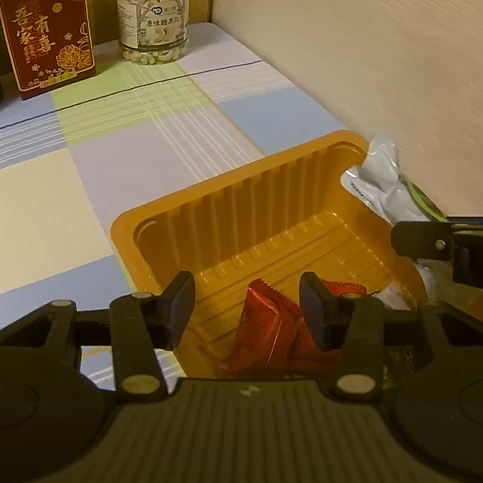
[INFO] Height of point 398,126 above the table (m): 0.04
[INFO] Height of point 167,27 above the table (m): 0.05
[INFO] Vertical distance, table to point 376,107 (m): 0.04
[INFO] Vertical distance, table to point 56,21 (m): 0.09
